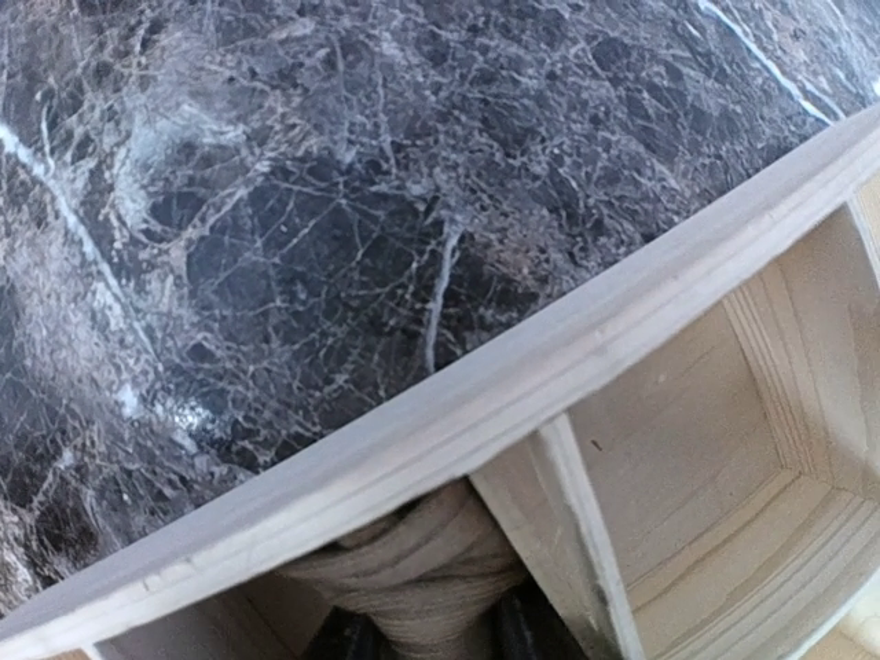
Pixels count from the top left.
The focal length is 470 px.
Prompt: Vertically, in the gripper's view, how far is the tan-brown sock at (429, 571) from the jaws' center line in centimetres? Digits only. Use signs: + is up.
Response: 2.1

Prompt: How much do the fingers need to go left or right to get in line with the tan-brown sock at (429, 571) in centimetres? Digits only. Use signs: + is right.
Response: -0.2

